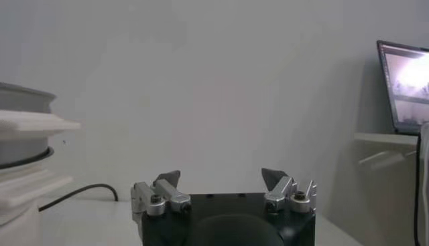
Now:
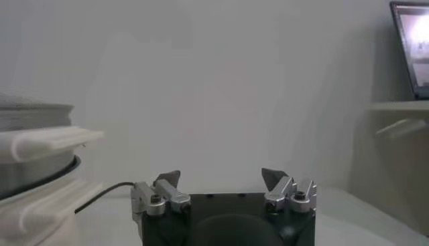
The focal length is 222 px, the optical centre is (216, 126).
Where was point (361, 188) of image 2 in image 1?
[340, 216]
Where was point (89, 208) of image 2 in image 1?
[58, 207]
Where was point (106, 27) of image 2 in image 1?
[105, 28]
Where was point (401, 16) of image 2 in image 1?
[387, 55]
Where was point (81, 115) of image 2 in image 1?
[66, 111]
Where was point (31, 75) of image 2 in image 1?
[21, 64]
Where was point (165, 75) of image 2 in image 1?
[157, 82]
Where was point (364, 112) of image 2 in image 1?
[347, 141]
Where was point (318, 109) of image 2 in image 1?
[304, 133]
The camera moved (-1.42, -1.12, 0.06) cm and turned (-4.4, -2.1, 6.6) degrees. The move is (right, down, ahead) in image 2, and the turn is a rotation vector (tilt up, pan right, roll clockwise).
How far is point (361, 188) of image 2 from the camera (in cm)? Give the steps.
In image 1: (340, 216)
Lens distortion: small
Corrected for the turn = (340, 216) rotated by (4.4, 2.1, -6.6) degrees = (356, 183)
Disparity in x = 356 - 361 = -5 px, too small to triangulate
Depth: about 60.8 cm
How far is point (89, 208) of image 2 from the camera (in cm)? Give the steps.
In image 1: (58, 207)
Lens distortion: small
Corrected for the turn = (58, 207) rotated by (4.4, 2.1, -6.6) degrees = (83, 203)
Disparity in x = 83 - 89 = -6 px, too small to triangulate
Depth: about 48.0 cm
